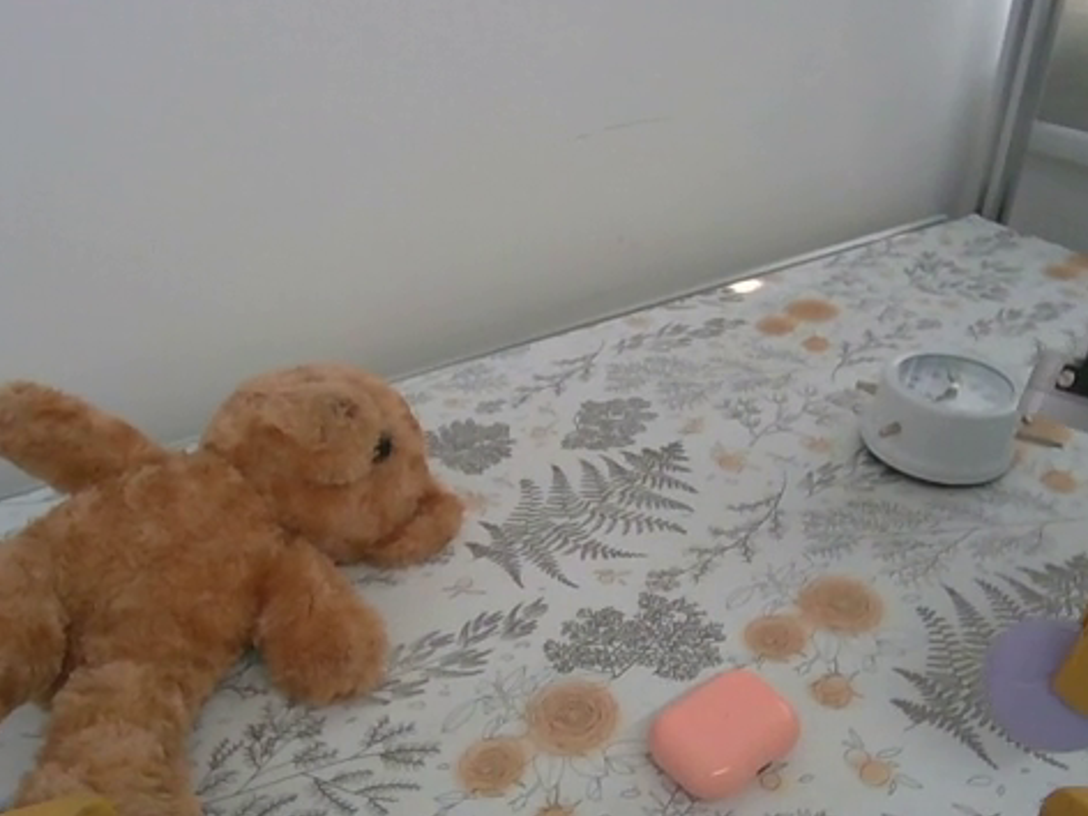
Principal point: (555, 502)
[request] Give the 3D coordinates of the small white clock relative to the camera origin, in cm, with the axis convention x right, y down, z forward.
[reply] (21.0, -4.5, 49.8)
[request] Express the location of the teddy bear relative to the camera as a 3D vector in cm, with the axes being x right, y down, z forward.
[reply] (-16.5, 2.5, 39.2)
